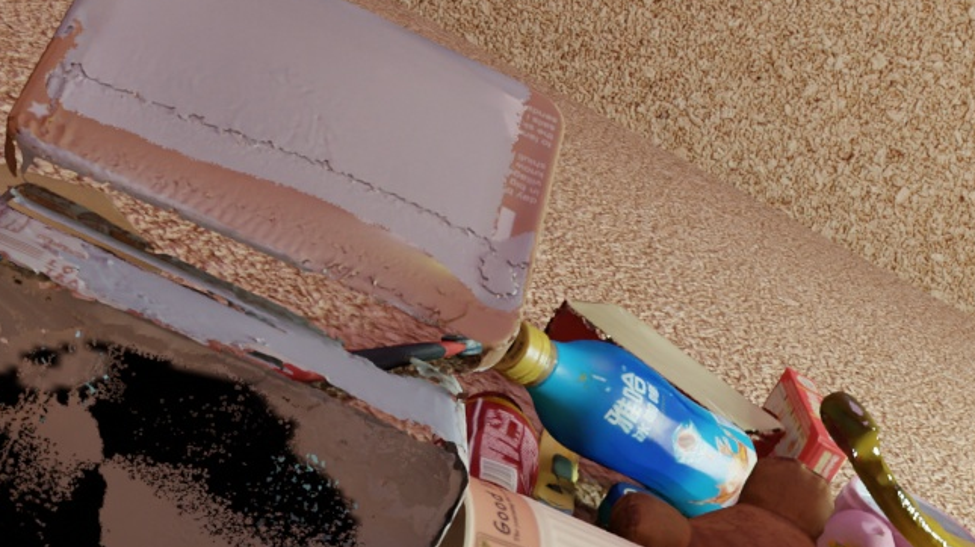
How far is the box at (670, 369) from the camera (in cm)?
95.0
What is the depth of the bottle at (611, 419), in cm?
79.1
